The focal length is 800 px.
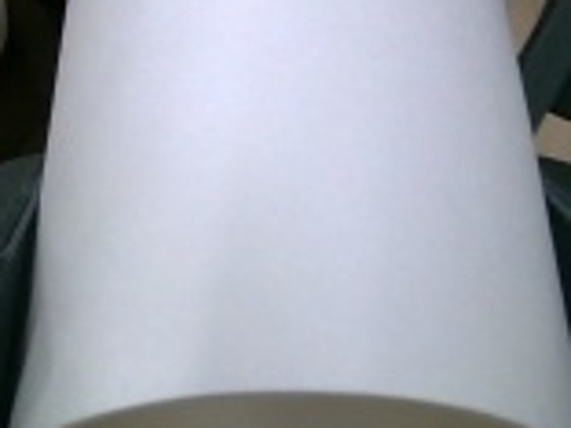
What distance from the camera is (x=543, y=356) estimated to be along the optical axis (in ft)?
0.213

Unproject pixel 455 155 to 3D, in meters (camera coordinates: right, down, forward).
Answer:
(0.014, -0.005, 0.069)

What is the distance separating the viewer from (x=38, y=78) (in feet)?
0.683

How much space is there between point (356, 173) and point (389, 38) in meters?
0.015

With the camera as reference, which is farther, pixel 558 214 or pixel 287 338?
pixel 558 214

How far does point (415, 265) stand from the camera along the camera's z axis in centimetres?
6.1

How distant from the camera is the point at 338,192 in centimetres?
6.3

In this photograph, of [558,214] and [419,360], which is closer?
[419,360]

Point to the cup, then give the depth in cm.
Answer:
(290, 144), 6.5 cm

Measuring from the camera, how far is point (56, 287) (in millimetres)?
67

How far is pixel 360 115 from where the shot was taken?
0.067 metres

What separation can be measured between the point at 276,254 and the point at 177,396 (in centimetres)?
1.2

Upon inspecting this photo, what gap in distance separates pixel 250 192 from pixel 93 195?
0.015 metres

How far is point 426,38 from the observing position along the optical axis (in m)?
0.074

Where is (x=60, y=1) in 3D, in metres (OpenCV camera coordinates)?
(-0.067, -0.063, 0.226)

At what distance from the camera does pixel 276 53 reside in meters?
0.069
